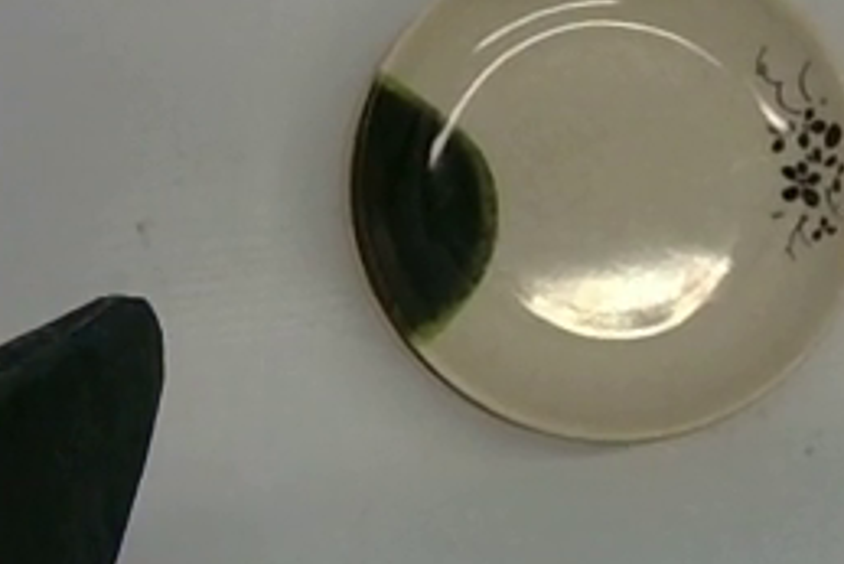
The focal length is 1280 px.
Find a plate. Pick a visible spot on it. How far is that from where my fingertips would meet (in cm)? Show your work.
Where the fingertips would meet: at (535, 323), depth ~ 14.9 cm
Plate: at (611, 167), depth ~ 39.2 cm
Ahead = object depth - fingertip depth = 39.2 - 14.9 = 24.3 cm
Right of the fingertips ~ 1.4 cm
Down from the fingertips ~ -2.1 cm
Distance = sqrt(ahead**2 + right**2 + down**2) = sqrt(24.3**2 + 1.4**2 + (-2.1)**2) = 24.4 cm
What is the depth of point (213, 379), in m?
0.394
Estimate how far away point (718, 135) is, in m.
0.393
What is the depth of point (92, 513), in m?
0.130
